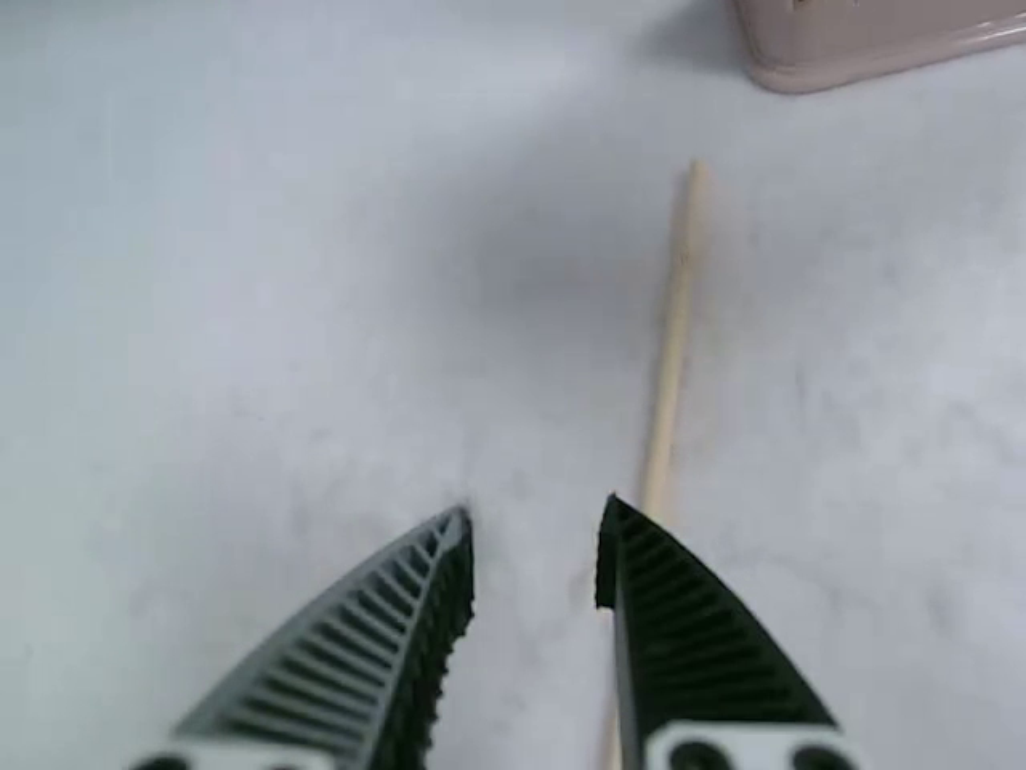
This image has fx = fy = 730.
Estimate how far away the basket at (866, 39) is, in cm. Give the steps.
Real span ≈ 6.5 cm
Edges: (744, 47), (1002, 47)
Apparent span = 1002 - 744 = 258 px
Depth = focal length · real span / apparent span = 730 · 6.5 / 258 = 18.4 cm
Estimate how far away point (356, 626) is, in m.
0.10
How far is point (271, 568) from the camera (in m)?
0.19
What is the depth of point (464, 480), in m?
0.18
